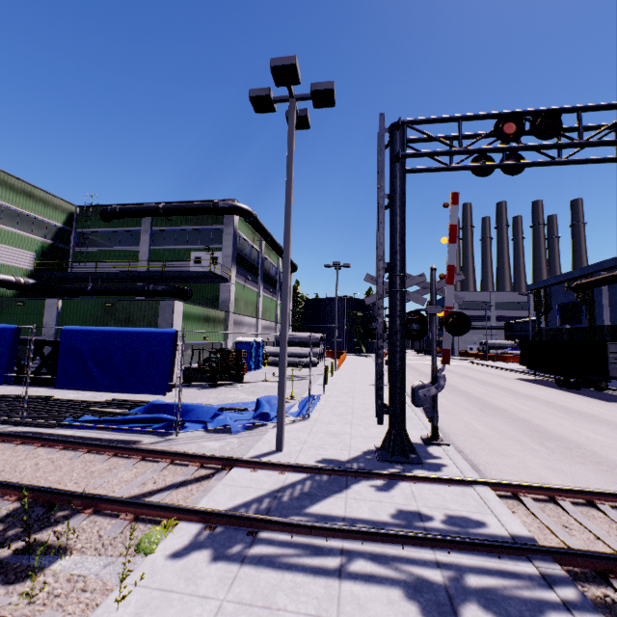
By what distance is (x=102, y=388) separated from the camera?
9.50 metres

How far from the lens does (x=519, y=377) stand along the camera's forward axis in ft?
98.6

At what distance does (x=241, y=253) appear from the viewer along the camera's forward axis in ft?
96.4

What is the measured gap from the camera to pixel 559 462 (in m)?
8.42

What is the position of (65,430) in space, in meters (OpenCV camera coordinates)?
(-7.51, 3.76, 9.52)

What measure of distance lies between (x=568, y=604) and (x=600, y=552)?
4.14ft

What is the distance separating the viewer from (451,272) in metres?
9.36

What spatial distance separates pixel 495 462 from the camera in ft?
27.2

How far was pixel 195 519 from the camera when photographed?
4.83 metres

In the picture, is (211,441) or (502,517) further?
(211,441)

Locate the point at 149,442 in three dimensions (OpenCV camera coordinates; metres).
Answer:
(-4.44, 3.76, 8.63)

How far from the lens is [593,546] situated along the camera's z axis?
4746mm

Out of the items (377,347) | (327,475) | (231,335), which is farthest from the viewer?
(231,335)

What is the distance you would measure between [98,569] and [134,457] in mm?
3393

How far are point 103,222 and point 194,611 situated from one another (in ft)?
111

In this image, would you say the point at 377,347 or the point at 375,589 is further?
the point at 377,347

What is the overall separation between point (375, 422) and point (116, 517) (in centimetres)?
811

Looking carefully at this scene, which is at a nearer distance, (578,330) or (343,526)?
(343,526)

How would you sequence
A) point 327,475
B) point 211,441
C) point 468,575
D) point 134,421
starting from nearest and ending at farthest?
point 468,575 → point 327,475 → point 211,441 → point 134,421

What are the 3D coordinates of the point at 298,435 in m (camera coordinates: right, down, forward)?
(-0.30, 3.80, 9.25)

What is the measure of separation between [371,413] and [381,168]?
896cm

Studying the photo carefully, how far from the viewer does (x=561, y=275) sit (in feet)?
109

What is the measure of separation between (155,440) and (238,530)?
545cm
